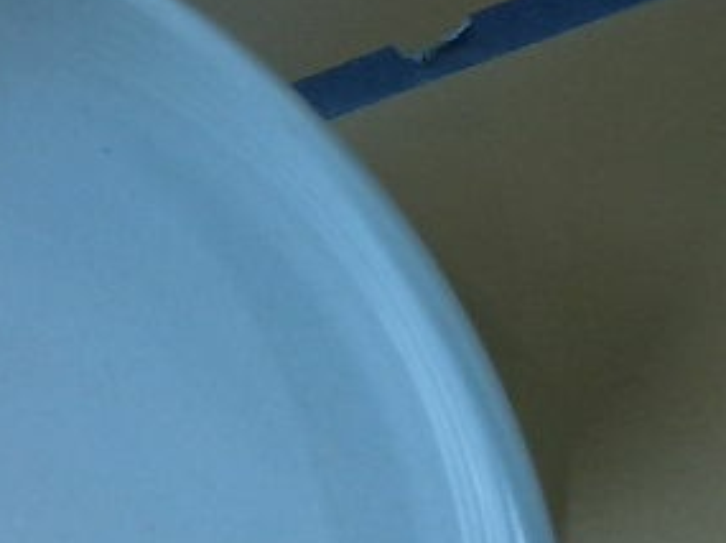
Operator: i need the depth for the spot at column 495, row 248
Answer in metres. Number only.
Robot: 0.236
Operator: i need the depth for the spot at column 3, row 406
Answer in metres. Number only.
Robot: 0.208
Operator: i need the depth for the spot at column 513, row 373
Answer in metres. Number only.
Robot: 0.239
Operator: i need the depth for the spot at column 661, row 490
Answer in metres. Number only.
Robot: 0.236
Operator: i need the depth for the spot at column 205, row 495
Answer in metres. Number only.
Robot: 0.199
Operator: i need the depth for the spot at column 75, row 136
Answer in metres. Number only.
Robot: 0.187
